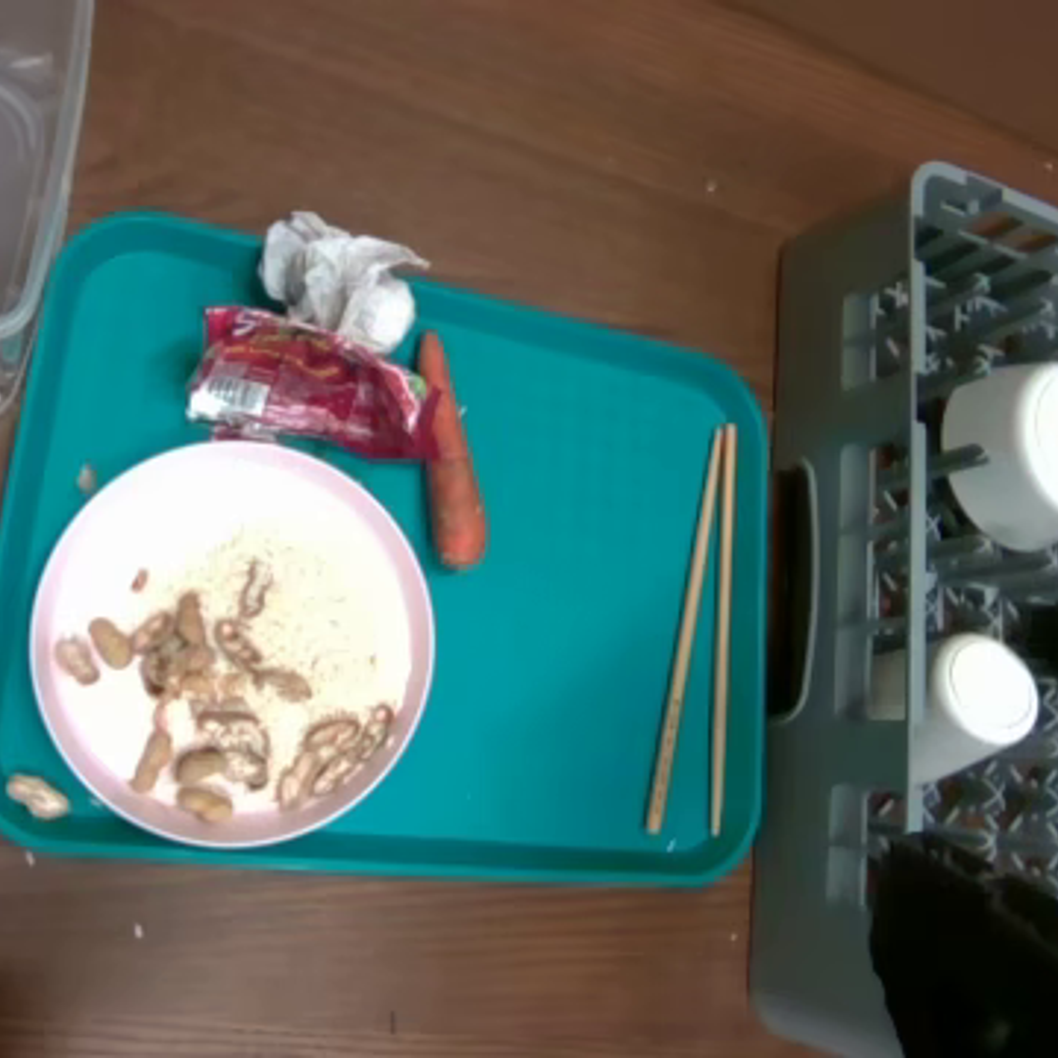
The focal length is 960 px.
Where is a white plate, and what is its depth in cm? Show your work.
Position in the image: (180, 501)
Endpoints: (88, 788), (375, 501)
Span in pixels = sqrt((375 - 88)**2 + (788 - 501)**2) = 406 px
Real span ~ 18.6 cm
Depth = focal length * real span / span in pixels = 960 * 18.6 / 406 = 44.0 cm
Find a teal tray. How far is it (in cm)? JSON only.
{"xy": [515, 792], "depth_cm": 49.8}
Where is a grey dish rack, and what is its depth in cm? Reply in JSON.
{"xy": [965, 280], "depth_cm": 63.2}
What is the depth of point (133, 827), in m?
0.431
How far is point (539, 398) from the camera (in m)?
0.544
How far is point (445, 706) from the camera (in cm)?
49.2
